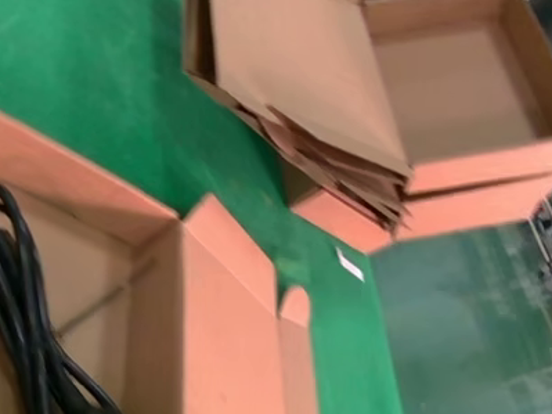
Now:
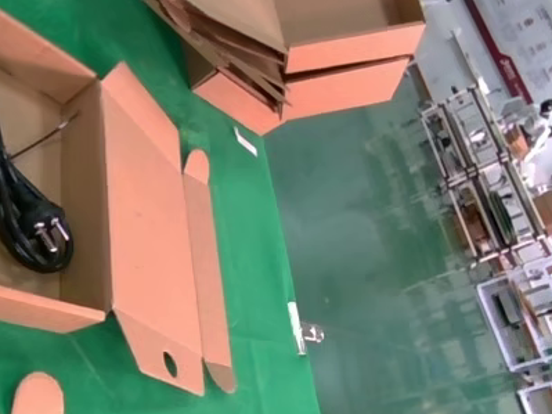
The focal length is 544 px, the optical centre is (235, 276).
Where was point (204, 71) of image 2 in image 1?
[304, 186]
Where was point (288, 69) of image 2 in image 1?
[410, 191]
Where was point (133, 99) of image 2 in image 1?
[222, 237]
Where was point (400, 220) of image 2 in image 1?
[498, 306]
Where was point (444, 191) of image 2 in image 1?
[548, 277]
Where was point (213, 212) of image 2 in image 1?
[314, 364]
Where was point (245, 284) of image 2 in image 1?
out of view
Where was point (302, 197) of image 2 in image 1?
[393, 287]
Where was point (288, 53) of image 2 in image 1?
[412, 174]
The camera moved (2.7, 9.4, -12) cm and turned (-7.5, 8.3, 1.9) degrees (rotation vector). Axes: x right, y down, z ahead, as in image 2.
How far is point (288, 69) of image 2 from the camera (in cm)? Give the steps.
Match in image 1: (410, 191)
Lens distortion: small
With the camera's turn undone = (410, 191) rotated by (7.5, -8.3, -1.9) degrees = (326, 116)
Shift in y = 116 − 69 = 47 px
Pixels from centre = 116 − 276 = -160 px
Depth = (focal length × move down − pixels from centre × move ahead) / shift = (544 × 9.4 − (-160) × (-12)) / 47 = (5113.6 − 1920) / 47 = 3193.6 / 47 = 67.9 cm
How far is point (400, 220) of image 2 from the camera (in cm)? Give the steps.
Match in image 1: (498, 306)
Lens distortion: small
With the camera's turn undone = (498, 306) rotated by (7.5, -8.3, -1.9) degrees = (407, 228)
Shift in y = 228 − 220 = 8 px, too small to triangulate
Depth ≈ 384.8 cm
